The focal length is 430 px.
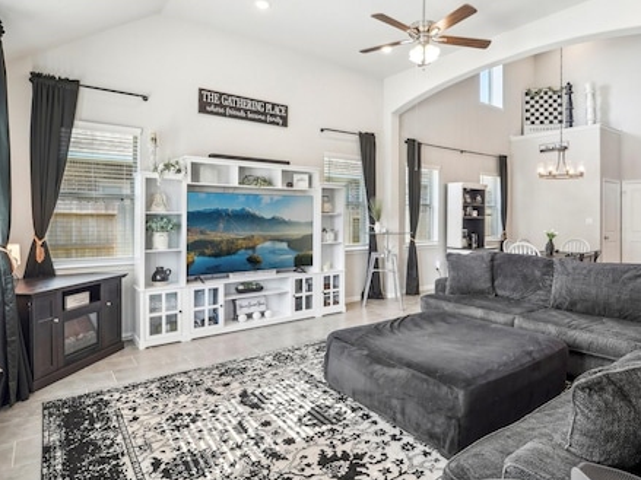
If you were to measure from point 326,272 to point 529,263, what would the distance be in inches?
100

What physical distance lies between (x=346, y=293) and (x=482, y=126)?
4.26 meters

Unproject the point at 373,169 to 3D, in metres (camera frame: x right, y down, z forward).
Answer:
(0.82, -1.08, 6.42)

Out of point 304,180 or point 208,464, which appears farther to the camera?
point 304,180

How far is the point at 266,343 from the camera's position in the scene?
453 centimetres

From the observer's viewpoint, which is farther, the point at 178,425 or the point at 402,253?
the point at 402,253

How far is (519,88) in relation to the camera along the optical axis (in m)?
8.39

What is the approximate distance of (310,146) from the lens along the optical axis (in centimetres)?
592

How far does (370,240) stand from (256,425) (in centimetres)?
402

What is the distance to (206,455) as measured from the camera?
8.21 feet

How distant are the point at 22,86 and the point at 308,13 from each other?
9.35ft

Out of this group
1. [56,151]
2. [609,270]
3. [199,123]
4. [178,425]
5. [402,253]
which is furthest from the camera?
[402,253]

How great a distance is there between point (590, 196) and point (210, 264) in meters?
6.51

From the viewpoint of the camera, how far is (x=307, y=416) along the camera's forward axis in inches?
114

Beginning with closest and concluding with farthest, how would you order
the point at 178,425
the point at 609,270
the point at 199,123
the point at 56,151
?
the point at 178,425
the point at 609,270
the point at 56,151
the point at 199,123

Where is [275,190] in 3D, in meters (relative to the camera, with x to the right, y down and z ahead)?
(-0.54, -0.62, 5.31)

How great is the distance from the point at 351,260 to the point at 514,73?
5.43m

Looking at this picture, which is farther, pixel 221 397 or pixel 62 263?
pixel 62 263

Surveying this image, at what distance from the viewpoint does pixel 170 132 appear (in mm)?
4916

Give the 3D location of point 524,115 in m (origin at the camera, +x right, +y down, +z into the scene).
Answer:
(4.31, -2.62, 8.47)

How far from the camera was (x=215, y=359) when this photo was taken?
4087 millimetres

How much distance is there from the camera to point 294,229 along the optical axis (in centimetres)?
549

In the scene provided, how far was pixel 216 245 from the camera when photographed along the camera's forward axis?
5001mm
